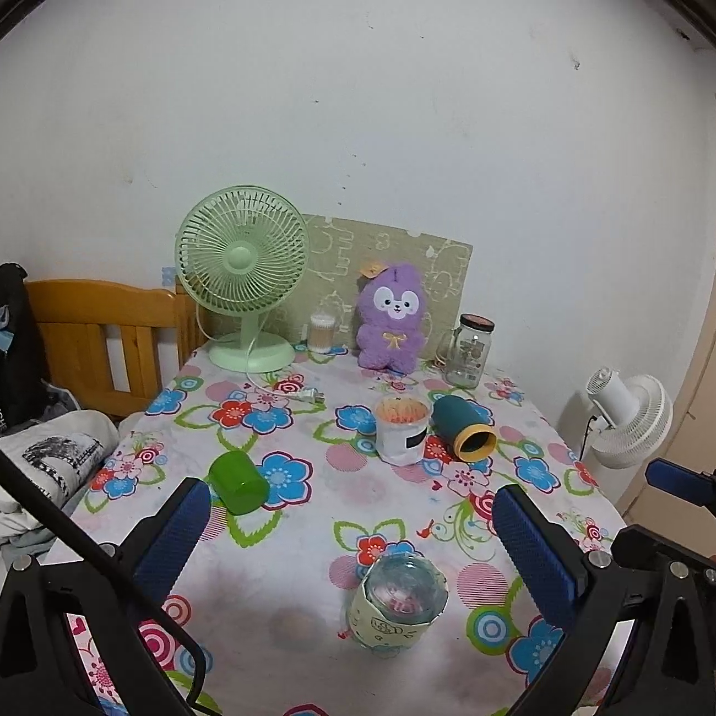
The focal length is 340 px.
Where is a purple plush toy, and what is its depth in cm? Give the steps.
Pixel: (390, 336)
Opposite edges: (390, 367), (391, 267)
Size in the image = sqrt((391 - 390)**2 + (367 - 267)**2) = 100 px
Real size ~ 21.0 cm
Depth = focal length * real size / size in the image = 340 * 21.0 / 100 = 71.4 cm
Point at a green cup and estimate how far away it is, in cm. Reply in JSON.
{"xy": [237, 481], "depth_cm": 30.7}
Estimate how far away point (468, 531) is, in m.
0.34
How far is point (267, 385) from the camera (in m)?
0.57
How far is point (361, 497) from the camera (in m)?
0.38
